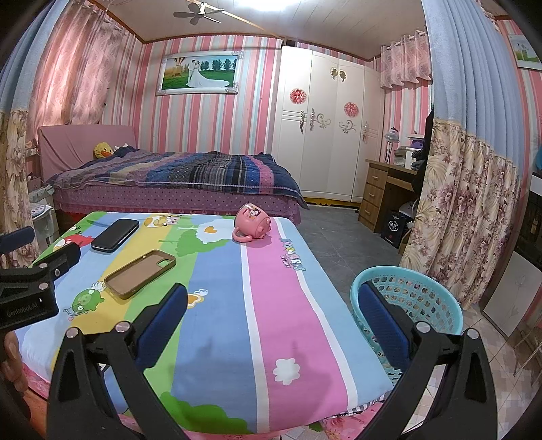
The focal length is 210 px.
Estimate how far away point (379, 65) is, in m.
2.272
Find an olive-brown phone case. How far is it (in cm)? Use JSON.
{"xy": [125, 281], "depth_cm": 29.7}
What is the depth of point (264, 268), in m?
0.406
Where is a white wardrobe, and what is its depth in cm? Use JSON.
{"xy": [330, 101], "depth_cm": 232.4}
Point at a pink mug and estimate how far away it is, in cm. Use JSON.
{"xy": [253, 222], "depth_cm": 49.7}
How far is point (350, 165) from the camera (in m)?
2.651
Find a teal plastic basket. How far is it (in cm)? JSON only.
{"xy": [424, 300], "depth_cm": 36.4}
